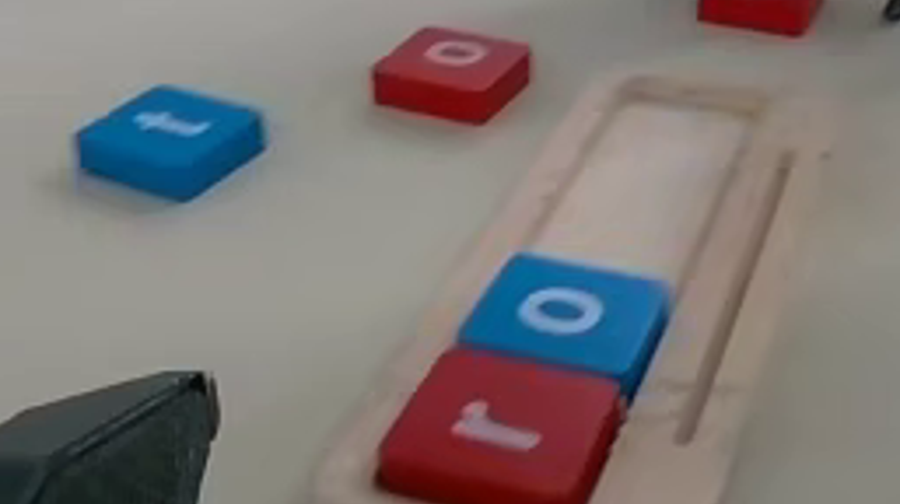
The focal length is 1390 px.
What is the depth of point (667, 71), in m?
0.374
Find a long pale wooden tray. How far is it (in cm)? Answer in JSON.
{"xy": [681, 180], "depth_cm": 32.2}
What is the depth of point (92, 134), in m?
0.312
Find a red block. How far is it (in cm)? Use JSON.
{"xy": [502, 439], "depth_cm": 22.2}
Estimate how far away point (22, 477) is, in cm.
7.3
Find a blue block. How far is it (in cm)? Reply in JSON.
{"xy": [176, 141], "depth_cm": 31.1}
